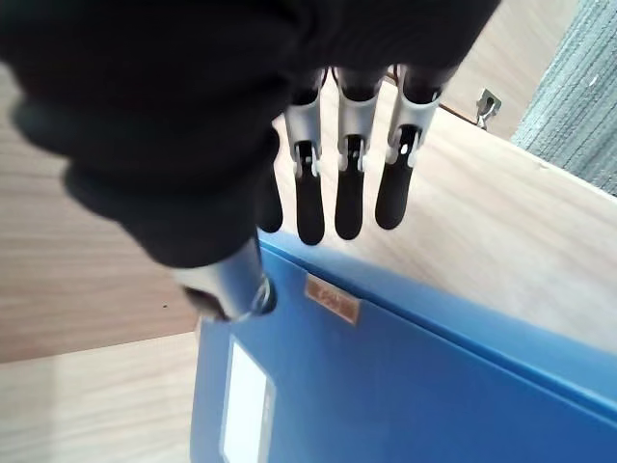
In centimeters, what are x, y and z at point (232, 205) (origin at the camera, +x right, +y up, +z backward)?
(-1.6, 1.1, -7.9)

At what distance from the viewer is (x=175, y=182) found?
6.9 centimetres

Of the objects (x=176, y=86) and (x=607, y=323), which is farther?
(x=607, y=323)

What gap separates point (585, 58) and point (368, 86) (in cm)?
80.9

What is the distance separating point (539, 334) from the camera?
115 millimetres

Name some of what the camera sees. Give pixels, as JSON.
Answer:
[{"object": "blue plastic folder", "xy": [405, 387]}]

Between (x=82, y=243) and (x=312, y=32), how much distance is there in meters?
0.34

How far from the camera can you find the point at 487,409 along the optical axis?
0.09m

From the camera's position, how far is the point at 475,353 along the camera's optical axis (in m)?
0.09

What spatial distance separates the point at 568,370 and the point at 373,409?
66mm

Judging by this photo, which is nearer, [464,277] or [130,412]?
[464,277]

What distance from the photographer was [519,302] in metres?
0.14

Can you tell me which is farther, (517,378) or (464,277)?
(464,277)

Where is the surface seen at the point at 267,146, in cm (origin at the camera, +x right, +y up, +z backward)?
(-0.7, 2.5, -7.7)

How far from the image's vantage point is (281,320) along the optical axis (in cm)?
16.7

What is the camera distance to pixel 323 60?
0.226ft

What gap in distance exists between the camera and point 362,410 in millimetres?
126

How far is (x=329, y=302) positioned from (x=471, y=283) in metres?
0.07
